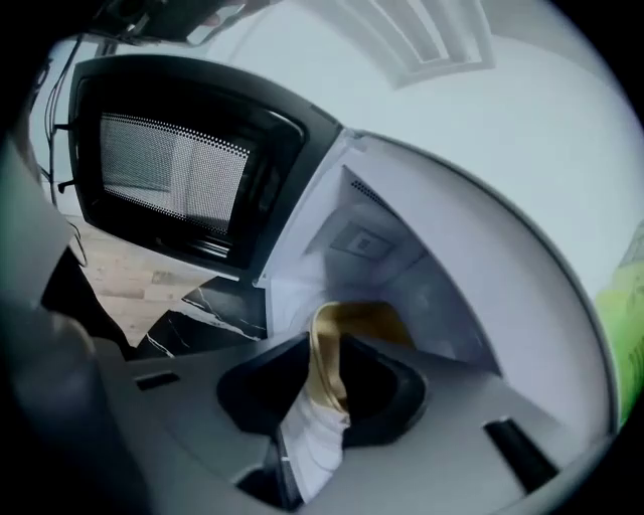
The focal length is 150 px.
distance from camera to point (x=202, y=273)?
18.5 cm.

Please tell me the depth of point (x=243, y=316) as seen from the camera.
18.8 cm.

Depth estimate for the open microwave near (x=407, y=256), please.
27.8 cm.

Can you tell if point (x=203, y=291) is more than 10 cm away from the camera? Return a boolean.
True

Along the viewing direction, how far away is point (x=366, y=230)?
22.9 cm.

How far does the camera sit from point (x=279, y=324)?
17.5 cm.

